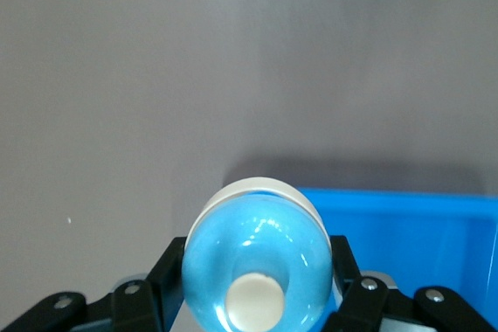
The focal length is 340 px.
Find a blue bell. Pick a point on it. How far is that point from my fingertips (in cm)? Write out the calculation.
Where the fingertips would meet: pixel (259, 249), depth ≈ 16.4 cm
Blue bell: pixel (258, 264), depth ≈ 11.6 cm
Forward = object depth − fingertip depth = 11.6 − 16.4 = -4.8 cm
Right of the fingertips ≈ 0.3 cm
Down from the fingertips ≈ -1.2 cm
Total distance = √(forward² + right² + down²) = √((-4.8)² + 0.3² + (-1.2)²) = 5.0 cm
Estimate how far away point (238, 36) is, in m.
0.267
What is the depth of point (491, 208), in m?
0.250
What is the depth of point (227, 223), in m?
0.125
